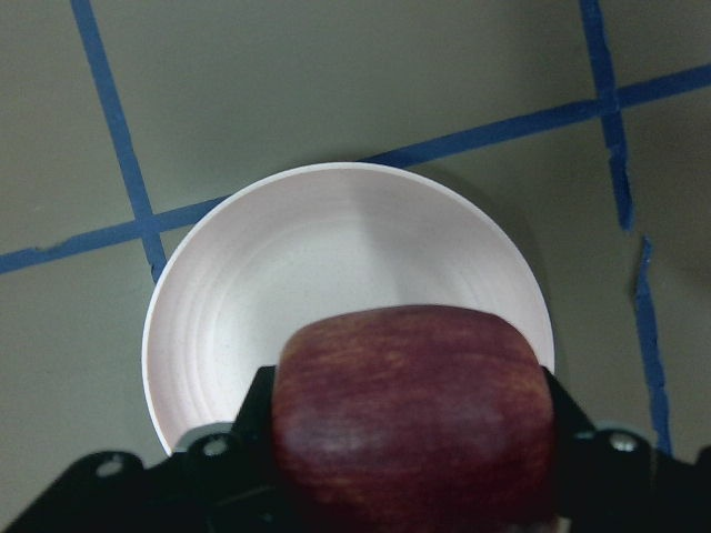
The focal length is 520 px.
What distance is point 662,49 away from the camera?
0.815 feet

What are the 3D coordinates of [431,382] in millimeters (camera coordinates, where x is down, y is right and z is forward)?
(27, 15, 119)

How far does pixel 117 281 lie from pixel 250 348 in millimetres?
80

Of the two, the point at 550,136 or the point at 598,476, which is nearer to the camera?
the point at 598,476

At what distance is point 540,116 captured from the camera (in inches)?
10.05

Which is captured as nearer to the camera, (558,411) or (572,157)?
(558,411)

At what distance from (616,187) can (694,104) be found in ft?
0.174

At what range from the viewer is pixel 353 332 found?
13.2 centimetres

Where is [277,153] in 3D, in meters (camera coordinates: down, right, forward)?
(-0.056, -0.044, 0.264)

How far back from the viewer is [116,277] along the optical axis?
27.7 cm

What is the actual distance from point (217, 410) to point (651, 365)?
0.753 ft

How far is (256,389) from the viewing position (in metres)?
0.136

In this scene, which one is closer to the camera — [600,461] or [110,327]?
[600,461]

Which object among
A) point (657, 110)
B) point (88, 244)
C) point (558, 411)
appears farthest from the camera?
point (88, 244)

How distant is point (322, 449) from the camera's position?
10.9 centimetres

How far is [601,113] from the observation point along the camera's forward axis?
25.4 cm

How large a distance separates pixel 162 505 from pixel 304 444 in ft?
0.098

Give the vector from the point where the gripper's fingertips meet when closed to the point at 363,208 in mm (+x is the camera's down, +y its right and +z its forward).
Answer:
(-66, -12, 96)

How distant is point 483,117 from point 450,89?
21 millimetres

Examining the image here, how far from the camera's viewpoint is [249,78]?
0.850 feet

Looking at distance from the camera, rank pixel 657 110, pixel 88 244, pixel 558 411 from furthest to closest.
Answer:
pixel 88 244 → pixel 657 110 → pixel 558 411

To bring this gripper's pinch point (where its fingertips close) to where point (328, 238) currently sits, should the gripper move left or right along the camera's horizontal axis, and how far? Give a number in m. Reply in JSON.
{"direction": "left", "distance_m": 0.030}

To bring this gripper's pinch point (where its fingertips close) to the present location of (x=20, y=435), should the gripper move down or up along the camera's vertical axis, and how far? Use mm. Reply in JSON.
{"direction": "down", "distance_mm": 58}

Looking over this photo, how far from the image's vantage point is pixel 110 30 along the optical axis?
259 mm

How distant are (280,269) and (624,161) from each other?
180 mm

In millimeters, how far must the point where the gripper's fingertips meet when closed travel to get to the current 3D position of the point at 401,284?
111

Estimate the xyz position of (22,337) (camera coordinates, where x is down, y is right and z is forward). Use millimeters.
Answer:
(40, -187, 284)
